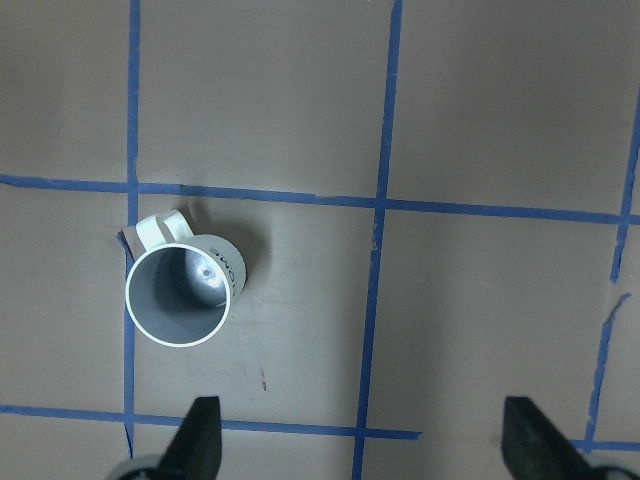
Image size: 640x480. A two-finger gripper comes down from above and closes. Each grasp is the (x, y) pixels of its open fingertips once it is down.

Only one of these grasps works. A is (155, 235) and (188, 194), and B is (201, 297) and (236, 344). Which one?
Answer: B

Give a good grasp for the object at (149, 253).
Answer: [[187, 214], [190, 269]]

